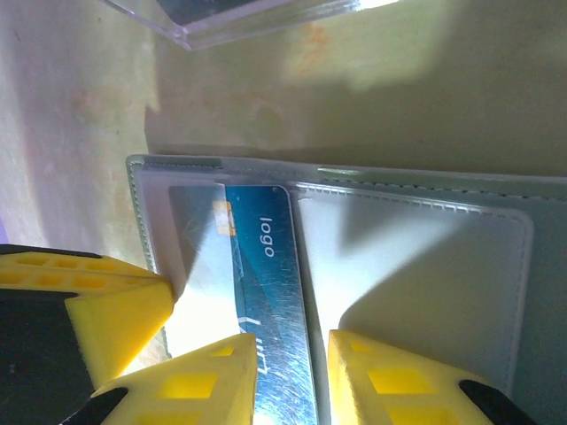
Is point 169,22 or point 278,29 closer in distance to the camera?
point 278,29

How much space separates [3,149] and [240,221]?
0.37m

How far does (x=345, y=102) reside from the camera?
0.262 feet

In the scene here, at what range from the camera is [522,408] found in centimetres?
7.0

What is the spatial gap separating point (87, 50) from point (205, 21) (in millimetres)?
101

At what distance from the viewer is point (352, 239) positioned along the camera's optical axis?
0.08 m

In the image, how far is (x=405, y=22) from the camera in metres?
0.07

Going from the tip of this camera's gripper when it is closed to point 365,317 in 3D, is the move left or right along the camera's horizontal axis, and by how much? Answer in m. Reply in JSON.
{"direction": "right", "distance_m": 0.019}

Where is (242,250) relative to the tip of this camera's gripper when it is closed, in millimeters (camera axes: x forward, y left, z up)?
(13, 15, 25)

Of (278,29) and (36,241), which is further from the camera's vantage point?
(36,241)

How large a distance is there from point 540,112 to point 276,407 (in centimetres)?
11.7

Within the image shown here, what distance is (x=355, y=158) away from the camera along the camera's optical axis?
82mm

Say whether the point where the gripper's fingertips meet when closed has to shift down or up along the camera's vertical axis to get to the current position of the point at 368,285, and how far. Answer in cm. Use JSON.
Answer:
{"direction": "up", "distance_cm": 1.9}

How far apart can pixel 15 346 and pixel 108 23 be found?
0.412ft

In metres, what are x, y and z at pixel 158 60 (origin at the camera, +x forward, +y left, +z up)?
(0.125, 0.047, 0.056)

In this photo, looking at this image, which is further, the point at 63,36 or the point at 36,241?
the point at 36,241

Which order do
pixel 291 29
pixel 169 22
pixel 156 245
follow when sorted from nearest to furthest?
1. pixel 291 29
2. pixel 169 22
3. pixel 156 245

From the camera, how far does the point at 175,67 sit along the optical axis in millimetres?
119

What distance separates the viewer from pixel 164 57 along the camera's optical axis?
0.401 ft

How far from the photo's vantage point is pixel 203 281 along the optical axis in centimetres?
12.7

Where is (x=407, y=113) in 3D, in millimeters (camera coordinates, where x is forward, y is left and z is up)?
(71, -25, 21)

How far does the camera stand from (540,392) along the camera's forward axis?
0.220 ft

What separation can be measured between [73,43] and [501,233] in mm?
200

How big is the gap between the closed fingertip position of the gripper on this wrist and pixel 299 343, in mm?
11

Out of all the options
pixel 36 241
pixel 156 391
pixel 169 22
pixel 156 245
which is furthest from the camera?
pixel 36 241

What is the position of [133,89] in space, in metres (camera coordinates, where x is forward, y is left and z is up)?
(0.143, 0.064, 0.051)

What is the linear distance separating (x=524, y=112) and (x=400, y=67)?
0.079 feet
